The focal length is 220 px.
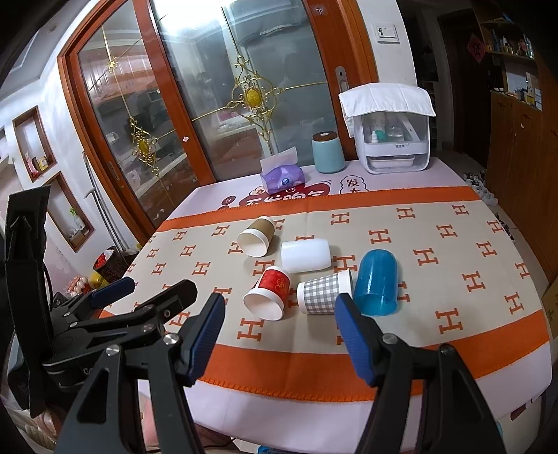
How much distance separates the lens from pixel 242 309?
15.54 inches

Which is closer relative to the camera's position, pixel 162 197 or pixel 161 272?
pixel 161 272

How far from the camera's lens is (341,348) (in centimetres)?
28.8

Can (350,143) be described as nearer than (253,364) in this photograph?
No

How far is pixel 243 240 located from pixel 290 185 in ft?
1.02

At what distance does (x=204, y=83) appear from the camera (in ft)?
2.21

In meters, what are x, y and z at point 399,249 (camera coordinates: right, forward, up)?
(0.251, 0.398, -0.018)

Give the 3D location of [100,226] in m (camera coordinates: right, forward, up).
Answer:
(-1.439, 1.267, 0.113)

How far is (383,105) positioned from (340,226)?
38.8 centimetres

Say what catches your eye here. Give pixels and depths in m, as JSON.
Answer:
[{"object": "blue translucent cup", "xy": [377, 282], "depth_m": 0.292}, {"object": "white plastic cup", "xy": [306, 255], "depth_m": 0.394}, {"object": "grey checked cup", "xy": [324, 293], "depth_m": 0.309}, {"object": "red paper cup", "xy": [267, 292], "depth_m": 0.332}, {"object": "brown paper cup", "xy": [256, 235], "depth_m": 0.456}]

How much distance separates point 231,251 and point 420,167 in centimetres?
67.7

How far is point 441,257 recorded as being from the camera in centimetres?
34.3

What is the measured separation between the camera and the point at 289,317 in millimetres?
357

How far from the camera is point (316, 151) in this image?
69.9 centimetres

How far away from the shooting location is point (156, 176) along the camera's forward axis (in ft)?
3.62

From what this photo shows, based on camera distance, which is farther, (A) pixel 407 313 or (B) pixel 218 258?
(B) pixel 218 258

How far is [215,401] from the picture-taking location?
261mm

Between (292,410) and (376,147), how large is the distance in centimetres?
69.0
